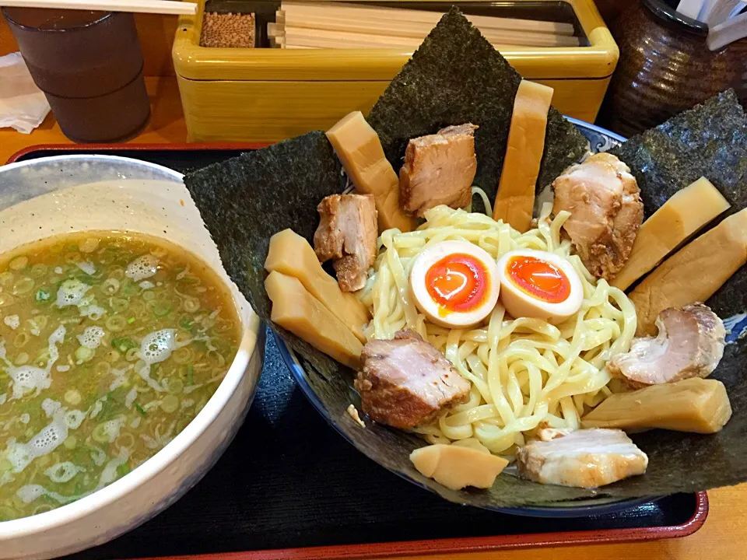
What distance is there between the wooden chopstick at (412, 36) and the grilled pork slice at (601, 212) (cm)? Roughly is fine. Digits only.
19
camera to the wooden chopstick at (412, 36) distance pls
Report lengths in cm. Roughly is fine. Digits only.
53
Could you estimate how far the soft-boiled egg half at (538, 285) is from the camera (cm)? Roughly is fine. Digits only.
43
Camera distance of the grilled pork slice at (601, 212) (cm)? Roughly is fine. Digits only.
43
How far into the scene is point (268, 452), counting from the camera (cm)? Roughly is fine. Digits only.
39
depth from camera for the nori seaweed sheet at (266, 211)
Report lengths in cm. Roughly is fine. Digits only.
40
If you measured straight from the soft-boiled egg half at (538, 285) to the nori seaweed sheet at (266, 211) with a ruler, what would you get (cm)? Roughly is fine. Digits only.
15
